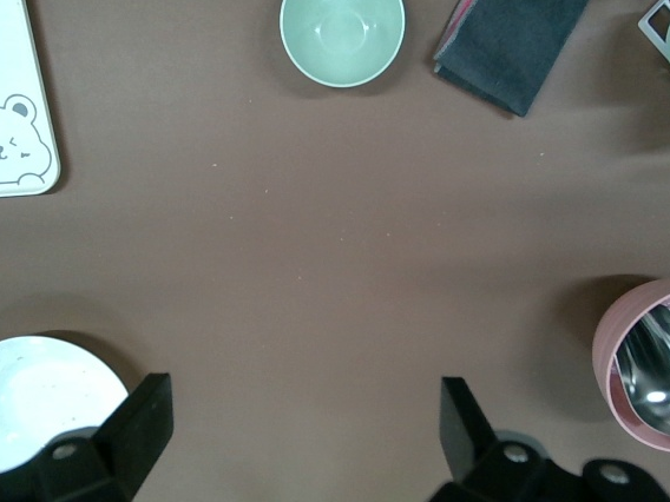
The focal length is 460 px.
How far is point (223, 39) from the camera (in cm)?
49.2
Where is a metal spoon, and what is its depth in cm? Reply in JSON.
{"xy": [665, 369], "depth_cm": 50.8}
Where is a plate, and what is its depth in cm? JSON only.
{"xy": [28, 389], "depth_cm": 58.0}
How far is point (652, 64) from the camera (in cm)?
49.4
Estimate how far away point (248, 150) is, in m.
0.519
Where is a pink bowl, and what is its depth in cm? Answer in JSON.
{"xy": [645, 296], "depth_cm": 48.3}
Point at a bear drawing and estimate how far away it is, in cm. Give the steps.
Position in the image: (2, 151)
Edges: (2, 106), (6, 183)
Span in the image = √((6 − 2)² + (183 − 106)²) = 77 px
True span ≈ 8.8 cm
Distance = focal length × true span / span in the image = 460 × 8.8 / 77 = 52.6 cm
